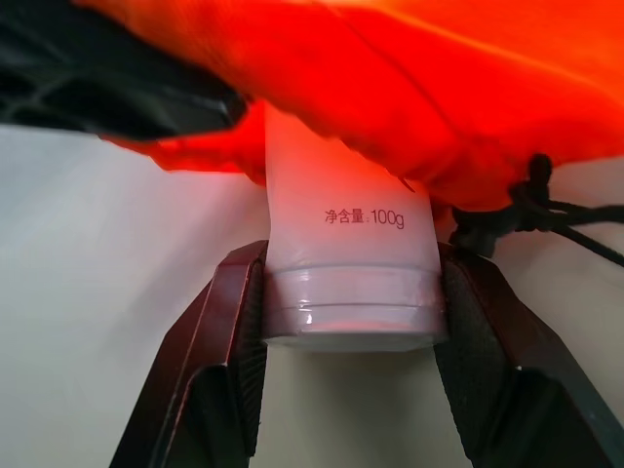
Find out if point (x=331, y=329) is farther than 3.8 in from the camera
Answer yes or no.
No.
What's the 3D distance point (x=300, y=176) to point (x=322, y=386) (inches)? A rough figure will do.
2
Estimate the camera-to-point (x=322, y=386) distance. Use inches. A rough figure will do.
4
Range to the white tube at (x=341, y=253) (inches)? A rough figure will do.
3
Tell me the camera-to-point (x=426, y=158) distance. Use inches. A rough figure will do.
3
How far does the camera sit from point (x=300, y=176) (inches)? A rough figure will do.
3
